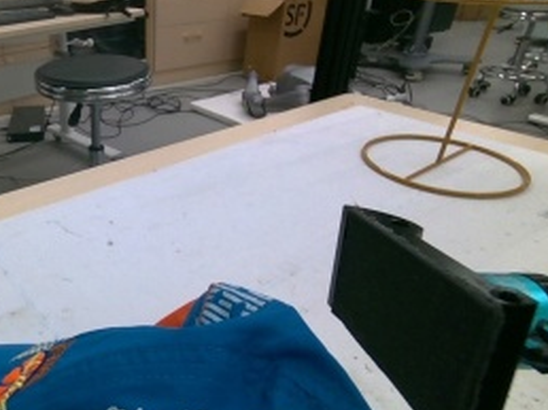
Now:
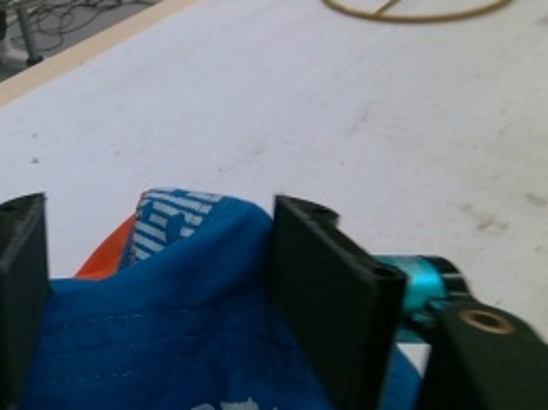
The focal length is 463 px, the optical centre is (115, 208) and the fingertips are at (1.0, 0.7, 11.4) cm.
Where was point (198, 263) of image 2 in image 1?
[261, 328]
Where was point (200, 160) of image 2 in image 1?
[245, 270]
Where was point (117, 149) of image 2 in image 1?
[178, 248]
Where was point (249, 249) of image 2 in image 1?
[297, 329]
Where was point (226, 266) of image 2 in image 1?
[281, 334]
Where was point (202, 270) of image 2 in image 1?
[264, 333]
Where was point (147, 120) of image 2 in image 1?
[205, 229]
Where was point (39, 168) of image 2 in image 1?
[113, 250]
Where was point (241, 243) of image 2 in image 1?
[290, 324]
